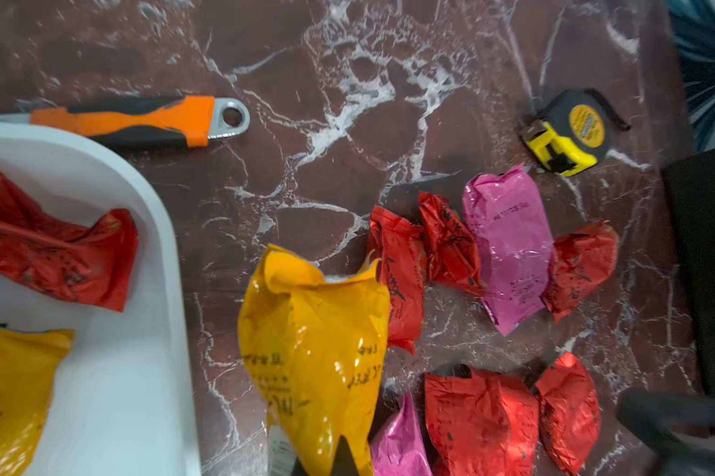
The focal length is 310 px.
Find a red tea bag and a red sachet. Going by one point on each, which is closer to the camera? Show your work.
Red tea bag: pixel (395, 237), depth ≈ 23.2 cm
Red sachet: pixel (568, 395), depth ≈ 26.3 cm
Comparison: 23.2 < 26.3
Closer to the camera: red tea bag
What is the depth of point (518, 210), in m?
0.24
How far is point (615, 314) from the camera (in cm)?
33.9
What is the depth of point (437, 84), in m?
0.28
